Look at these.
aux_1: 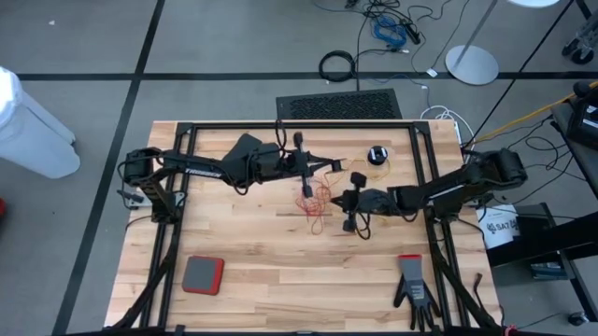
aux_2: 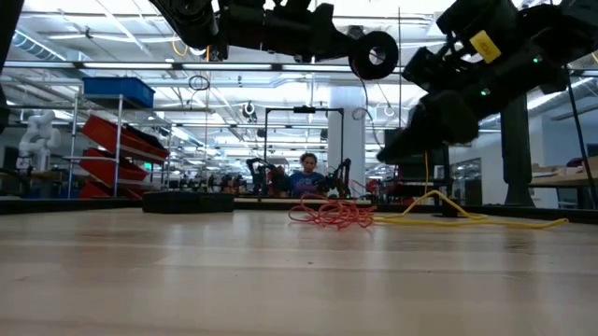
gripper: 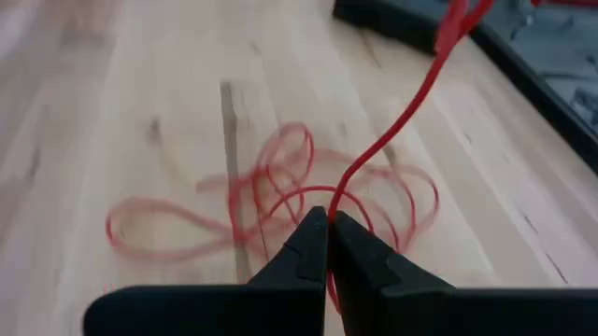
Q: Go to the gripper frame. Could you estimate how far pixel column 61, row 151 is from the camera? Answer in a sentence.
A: Looking through the camera, pixel column 61, row 151 is about 19.9 centimetres away.
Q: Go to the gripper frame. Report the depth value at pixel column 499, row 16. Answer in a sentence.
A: Measured from the camera, pixel column 499, row 16 is 259.8 centimetres away.
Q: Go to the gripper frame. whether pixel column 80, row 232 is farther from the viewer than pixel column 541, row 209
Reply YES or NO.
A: NO
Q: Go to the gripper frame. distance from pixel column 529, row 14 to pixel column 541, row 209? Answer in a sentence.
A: The distance separating pixel column 529, row 14 and pixel column 541, row 209 is roughly 297.9 centimetres.
